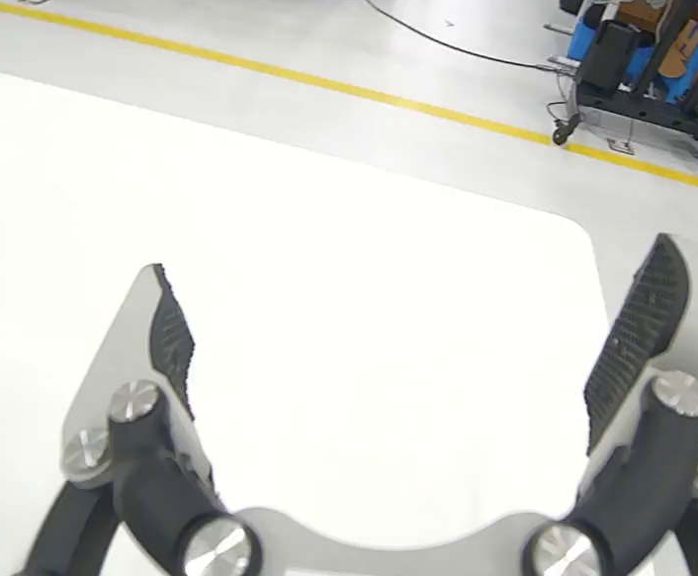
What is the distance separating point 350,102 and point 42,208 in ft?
6.405

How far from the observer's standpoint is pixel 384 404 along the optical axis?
33.5 centimetres

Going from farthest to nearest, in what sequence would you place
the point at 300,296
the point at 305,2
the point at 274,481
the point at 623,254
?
1. the point at 305,2
2. the point at 623,254
3. the point at 300,296
4. the point at 274,481

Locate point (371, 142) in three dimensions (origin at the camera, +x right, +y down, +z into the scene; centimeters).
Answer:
(10.9, -61.9, 195.0)

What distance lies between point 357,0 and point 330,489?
11.702ft

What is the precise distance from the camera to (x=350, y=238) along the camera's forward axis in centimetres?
43.7

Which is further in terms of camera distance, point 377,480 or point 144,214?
point 144,214

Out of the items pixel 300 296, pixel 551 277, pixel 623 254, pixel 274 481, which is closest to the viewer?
pixel 274 481

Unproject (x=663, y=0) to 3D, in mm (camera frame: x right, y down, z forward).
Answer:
(1905, -1720, 2500)

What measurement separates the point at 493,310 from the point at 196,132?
36.7 centimetres

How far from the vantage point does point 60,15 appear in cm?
236.3

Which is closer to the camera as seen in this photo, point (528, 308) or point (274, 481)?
point (274, 481)

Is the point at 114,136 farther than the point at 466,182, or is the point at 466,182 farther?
the point at 466,182

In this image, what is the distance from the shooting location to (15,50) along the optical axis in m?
2.059

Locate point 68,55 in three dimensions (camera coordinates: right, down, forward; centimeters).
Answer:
(-129.0, -106.7, 208.7)

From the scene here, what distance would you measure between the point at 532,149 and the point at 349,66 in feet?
3.469

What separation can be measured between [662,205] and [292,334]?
214.8 cm

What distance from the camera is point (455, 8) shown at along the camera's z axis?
10.976 ft

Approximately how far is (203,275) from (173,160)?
161 millimetres

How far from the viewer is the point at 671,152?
223.9 centimetres

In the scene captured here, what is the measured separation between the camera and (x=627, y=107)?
7.146 feet

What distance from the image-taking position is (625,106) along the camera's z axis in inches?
85.73

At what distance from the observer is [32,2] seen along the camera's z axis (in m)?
2.413
